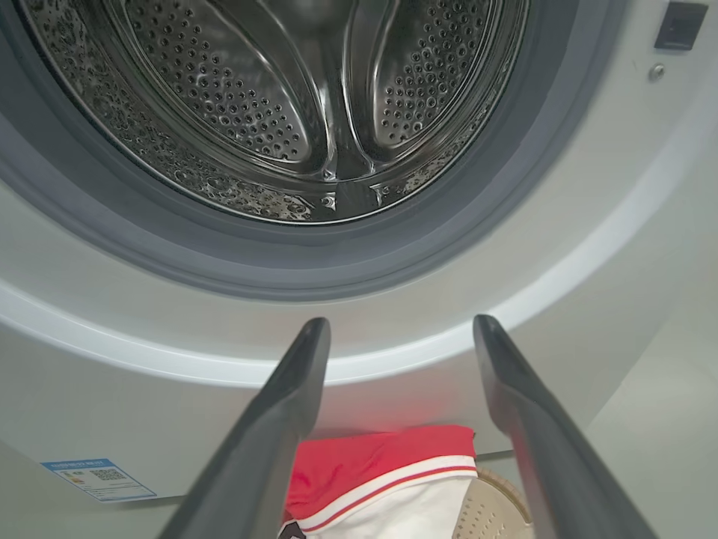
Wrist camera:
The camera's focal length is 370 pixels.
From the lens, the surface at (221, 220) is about 28.2 cm away.
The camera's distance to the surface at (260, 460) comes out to 6.6 cm.
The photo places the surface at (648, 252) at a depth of 23.0 cm.
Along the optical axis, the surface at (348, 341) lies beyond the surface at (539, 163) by 8.6 cm.
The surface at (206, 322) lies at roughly 27.1 cm from the camera.
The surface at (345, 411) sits 32.4 cm from the camera.
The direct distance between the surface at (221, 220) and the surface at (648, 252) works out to 30.1 cm.
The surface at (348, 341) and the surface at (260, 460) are 22.6 cm apart.
